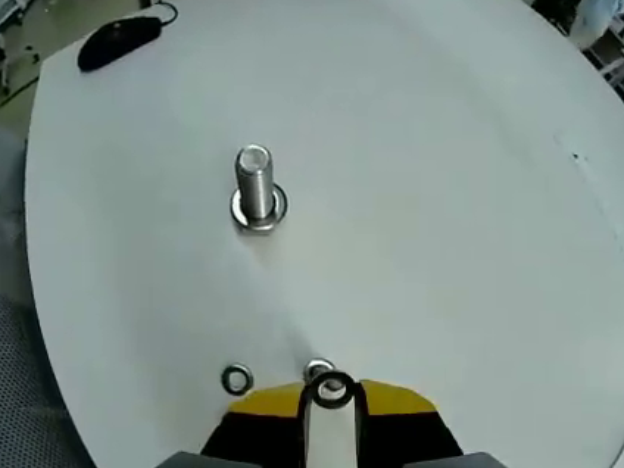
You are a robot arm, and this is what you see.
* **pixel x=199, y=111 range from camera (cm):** 24.3
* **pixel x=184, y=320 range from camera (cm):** 17.8
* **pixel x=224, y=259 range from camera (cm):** 19.6
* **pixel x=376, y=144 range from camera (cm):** 24.7
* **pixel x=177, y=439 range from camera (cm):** 14.7
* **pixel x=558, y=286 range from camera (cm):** 21.7
